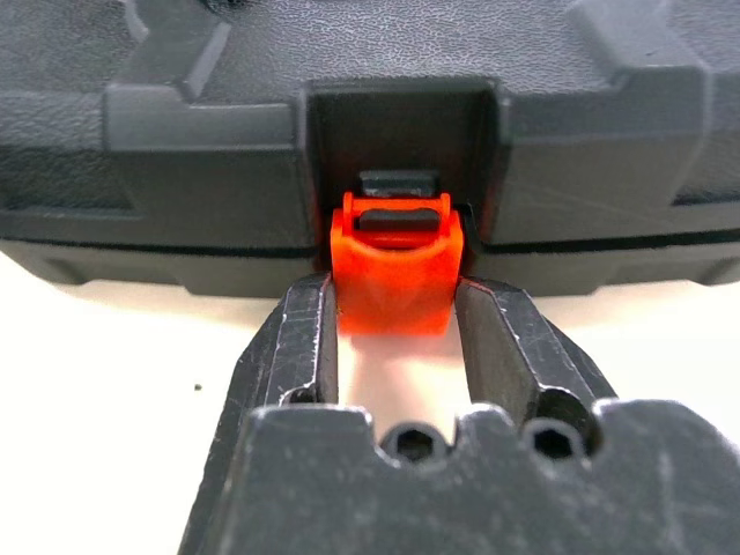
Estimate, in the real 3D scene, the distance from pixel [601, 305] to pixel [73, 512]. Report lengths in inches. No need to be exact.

5 inches

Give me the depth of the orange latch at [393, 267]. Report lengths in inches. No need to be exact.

4 inches

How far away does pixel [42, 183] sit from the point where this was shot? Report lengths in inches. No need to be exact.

3 inches

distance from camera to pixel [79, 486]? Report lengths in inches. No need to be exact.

4 inches

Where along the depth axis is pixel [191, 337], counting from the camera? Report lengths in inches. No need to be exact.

5 inches

